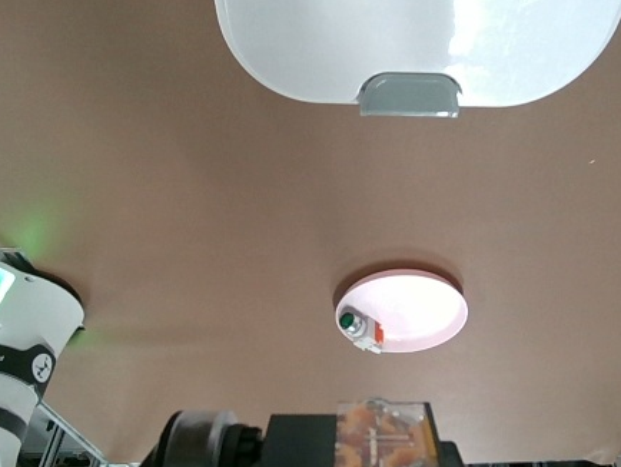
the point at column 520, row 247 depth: 27 inches
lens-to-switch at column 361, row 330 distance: 31 inches
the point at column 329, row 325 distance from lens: 32 inches
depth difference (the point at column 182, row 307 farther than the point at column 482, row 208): 7 inches
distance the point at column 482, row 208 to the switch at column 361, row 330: 10 inches
